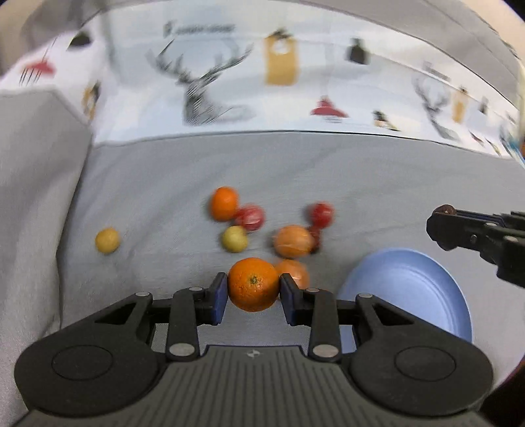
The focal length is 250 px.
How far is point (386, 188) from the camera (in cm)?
35.1
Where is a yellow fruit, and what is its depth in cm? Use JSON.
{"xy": [108, 239], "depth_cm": 23.2}
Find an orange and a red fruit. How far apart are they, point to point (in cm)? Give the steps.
Orange: at (252, 278), depth ≈ 14.9 cm
Red fruit: at (250, 217), depth ≈ 26.5 cm
Gap across the image ≈ 3.9 cm
Depth gap = 26.5 − 14.9 = 11.6 cm
Total distance = √(gap across the image² + depth gap²) = √(3.9² + 11.6²) = 12.2 cm
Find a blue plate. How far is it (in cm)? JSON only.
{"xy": [405, 278], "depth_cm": 25.8}
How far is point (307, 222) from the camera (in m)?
0.30
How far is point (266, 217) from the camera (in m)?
0.30
